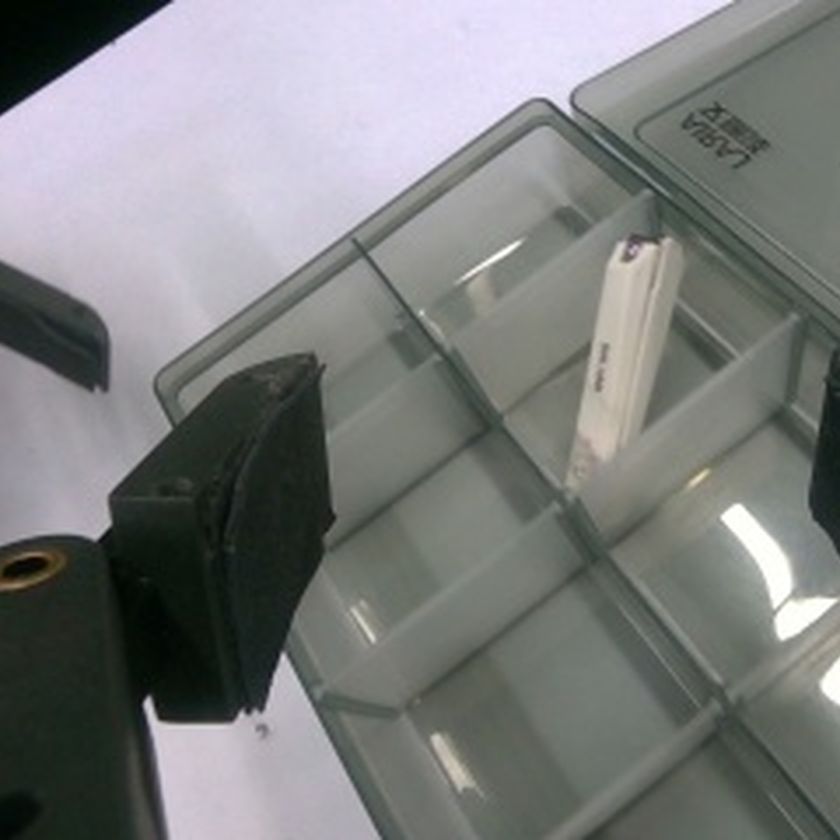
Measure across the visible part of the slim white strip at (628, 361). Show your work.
True span: about 1.5 cm
Endpoints: (594, 353), (655, 367)
Span in pixels = sqrt((655 - 594)^2 + (367 - 353)^2) = 63 px
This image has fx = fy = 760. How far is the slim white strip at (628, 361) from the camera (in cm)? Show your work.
Distance = focal length * true span / span in pixels = 760 * 1.5 / 63 = 18.1 cm
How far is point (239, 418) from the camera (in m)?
0.082
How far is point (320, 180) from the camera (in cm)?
27.6
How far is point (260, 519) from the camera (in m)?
0.077
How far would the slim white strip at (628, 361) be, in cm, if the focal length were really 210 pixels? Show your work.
Distance = focal length * true span / span in pixels = 210 * 1.5 / 63 = 5.0 cm
